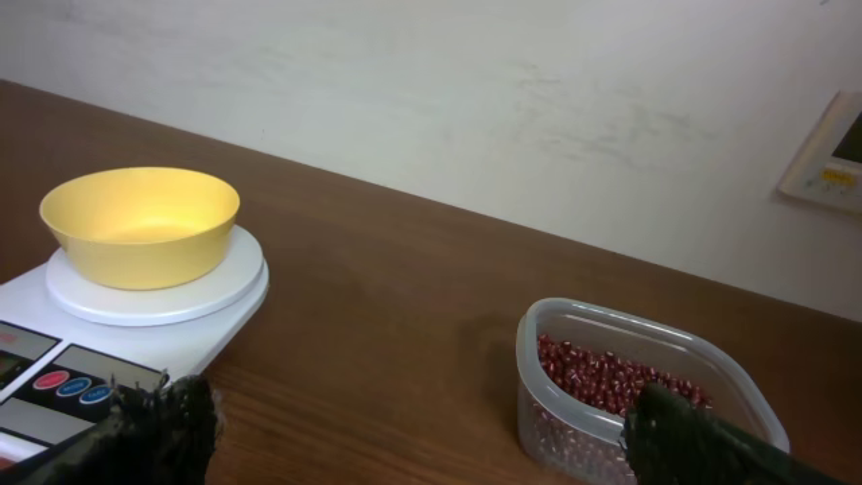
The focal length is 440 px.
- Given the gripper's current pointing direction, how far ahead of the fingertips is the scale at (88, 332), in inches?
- 6.0 in
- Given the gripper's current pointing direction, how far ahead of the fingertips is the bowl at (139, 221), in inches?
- 9.9 in
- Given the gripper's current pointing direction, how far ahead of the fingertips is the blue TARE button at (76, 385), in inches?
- 4.6 in
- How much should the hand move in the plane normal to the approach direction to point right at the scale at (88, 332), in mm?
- 216 mm left, then 94 mm down
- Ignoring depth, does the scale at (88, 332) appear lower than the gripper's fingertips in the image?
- No
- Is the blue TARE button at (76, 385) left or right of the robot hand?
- Left
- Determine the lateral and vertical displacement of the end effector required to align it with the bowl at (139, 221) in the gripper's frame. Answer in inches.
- 9.2 in left, then 2.3 in down
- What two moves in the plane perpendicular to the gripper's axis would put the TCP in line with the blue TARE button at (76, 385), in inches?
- 7.9 in left, then 4.2 in down
